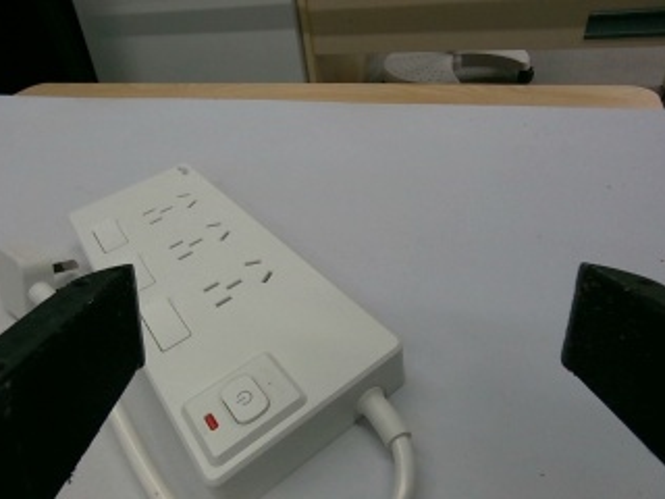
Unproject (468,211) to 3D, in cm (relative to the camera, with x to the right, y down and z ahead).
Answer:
(8.2, -2.3, 27.8)

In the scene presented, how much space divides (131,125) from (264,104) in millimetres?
135

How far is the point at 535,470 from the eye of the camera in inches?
6.29

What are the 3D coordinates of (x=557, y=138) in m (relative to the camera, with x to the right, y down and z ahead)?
(0.162, -0.080, 0.332)

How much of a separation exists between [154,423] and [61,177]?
0.276 metres

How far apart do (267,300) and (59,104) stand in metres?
0.476

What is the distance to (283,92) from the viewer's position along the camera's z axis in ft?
1.666

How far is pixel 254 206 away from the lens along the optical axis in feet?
1.000

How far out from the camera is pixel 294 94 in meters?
0.493

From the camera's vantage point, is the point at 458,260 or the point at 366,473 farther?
the point at 458,260

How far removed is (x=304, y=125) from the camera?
0.395 m

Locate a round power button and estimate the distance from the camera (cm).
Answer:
(242, 398), 16.1 cm

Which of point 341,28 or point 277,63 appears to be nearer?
point 341,28

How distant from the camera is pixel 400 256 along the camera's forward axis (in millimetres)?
252

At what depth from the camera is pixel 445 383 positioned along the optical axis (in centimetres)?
18.9

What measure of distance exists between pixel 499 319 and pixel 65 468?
0.615 ft

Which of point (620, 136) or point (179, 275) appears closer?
point (179, 275)

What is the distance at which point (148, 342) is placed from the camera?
18.8 cm
